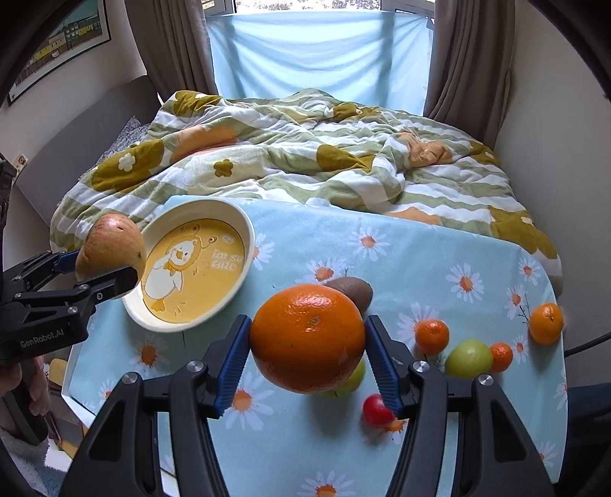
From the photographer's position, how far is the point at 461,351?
177 mm

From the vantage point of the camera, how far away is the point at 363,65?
965 millimetres

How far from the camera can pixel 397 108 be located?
1.141m

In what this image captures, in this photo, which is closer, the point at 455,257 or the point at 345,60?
the point at 455,257

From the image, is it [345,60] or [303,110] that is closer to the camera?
[303,110]

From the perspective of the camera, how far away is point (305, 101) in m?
0.953

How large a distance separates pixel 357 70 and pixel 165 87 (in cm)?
120.6

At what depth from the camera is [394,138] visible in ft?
2.219

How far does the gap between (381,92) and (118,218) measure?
148.2 centimetres

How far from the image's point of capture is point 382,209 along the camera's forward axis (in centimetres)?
57.3

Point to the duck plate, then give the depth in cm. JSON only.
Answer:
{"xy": [244, 229], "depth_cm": 28.8}

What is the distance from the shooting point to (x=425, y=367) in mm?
70

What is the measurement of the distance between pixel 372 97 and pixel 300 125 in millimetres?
659

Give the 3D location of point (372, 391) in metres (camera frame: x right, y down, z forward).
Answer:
(0.065, 0.129, 0.200)

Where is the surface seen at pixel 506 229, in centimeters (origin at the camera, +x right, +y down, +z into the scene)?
(50.8, -8.0, 43.0)

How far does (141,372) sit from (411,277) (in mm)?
355

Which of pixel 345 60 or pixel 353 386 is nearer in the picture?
pixel 353 386

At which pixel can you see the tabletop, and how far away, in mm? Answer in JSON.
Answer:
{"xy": [439, 245], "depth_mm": 292}

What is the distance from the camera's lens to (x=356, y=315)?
0.108 m

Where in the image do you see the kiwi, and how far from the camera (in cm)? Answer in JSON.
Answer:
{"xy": [355, 293], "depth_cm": 22.5}
